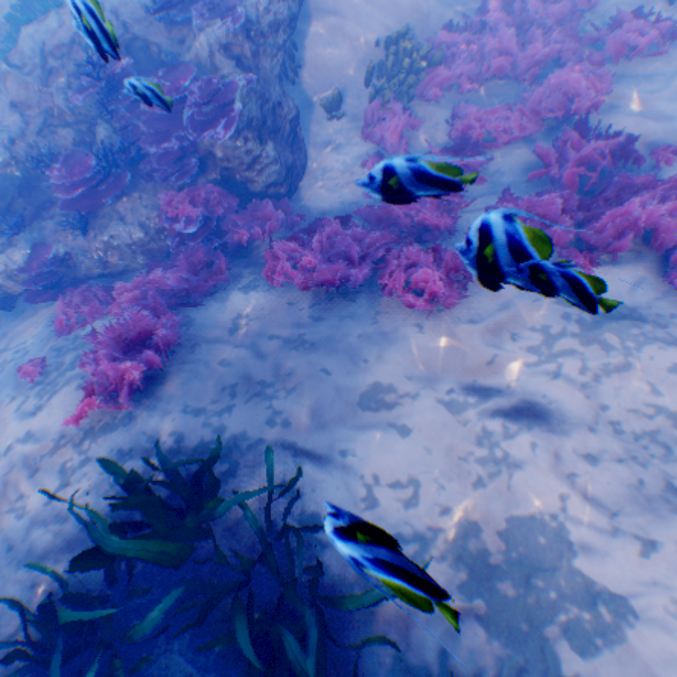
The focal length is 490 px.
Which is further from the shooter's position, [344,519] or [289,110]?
[289,110]

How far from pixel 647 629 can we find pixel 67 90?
443 inches

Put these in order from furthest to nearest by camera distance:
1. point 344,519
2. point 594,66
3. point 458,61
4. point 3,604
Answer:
point 458,61
point 594,66
point 3,604
point 344,519

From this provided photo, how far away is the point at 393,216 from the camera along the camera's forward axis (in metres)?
7.37

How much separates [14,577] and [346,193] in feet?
23.1

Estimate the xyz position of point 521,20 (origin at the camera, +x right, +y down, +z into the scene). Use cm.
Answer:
(354, -630, 957)

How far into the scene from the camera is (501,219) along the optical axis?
6.94 ft

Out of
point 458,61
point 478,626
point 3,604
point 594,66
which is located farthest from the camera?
point 458,61

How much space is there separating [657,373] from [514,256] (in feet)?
12.5

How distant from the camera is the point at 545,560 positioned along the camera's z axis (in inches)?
176

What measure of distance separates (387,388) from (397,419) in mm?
377

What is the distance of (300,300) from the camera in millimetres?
6580

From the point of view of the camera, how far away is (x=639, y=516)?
4.53 meters

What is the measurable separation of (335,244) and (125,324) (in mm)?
3013

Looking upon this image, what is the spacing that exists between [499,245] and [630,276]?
4623 mm

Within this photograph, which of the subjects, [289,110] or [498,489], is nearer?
[498,489]

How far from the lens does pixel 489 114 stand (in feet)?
27.1

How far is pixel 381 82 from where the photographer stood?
31.8 ft

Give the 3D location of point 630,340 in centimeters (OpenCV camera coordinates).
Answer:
(297, -2, 545)

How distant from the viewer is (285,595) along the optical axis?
14.0ft

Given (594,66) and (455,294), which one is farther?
(594,66)

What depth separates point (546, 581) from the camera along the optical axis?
14.4 feet

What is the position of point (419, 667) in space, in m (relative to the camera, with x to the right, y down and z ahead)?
(0.58, 2.51, 4.08)
